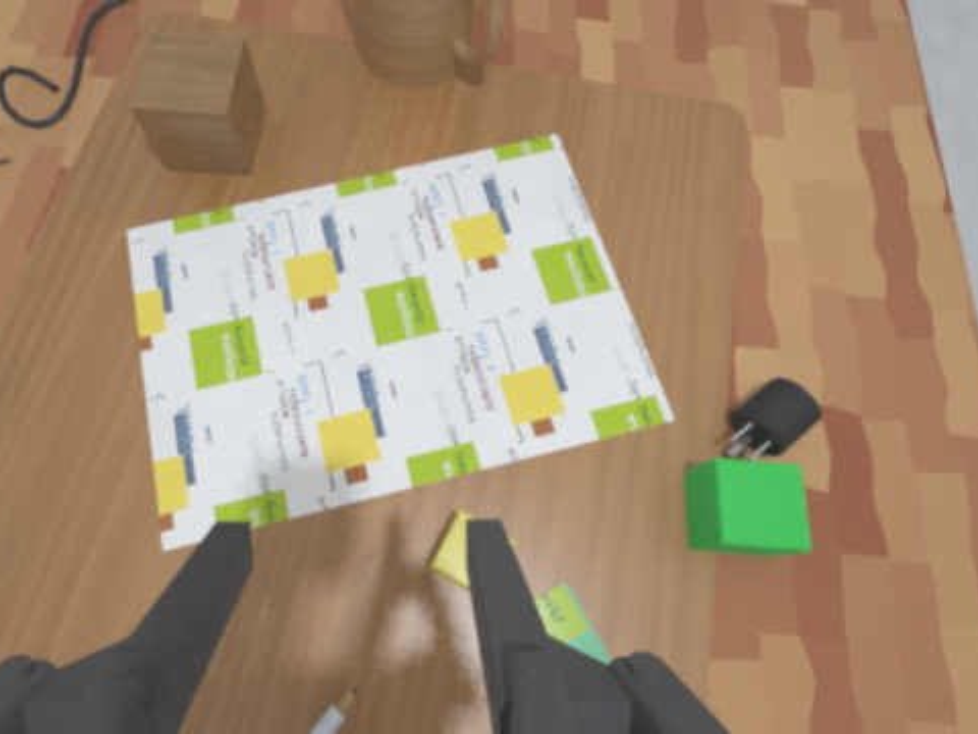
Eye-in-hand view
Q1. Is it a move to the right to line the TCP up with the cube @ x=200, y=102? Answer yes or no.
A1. no

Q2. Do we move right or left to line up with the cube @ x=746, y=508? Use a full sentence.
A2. Compared with the jaws, the cube @ x=746, y=508 is off to the right.

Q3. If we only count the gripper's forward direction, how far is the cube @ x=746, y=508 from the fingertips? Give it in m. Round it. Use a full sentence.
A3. The remaining forward travel before the fingers are even with the cube @ x=746, y=508 is 0.16 m.

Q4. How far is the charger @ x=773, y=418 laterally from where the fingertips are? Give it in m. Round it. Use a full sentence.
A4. The off-center distance of the charger @ x=773, y=418 from the gripper centerline is 0.20 m to the right.

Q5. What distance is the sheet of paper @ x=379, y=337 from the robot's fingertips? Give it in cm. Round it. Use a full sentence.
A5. From the fingertips, the distance to the sheet of paper @ x=379, y=337 comes to 26 cm.

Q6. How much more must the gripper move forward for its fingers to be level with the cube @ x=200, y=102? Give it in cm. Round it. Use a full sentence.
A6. Along the gripper's pointing direction, the cube @ x=200, y=102 lies ahead of the fingertips by 28 cm.

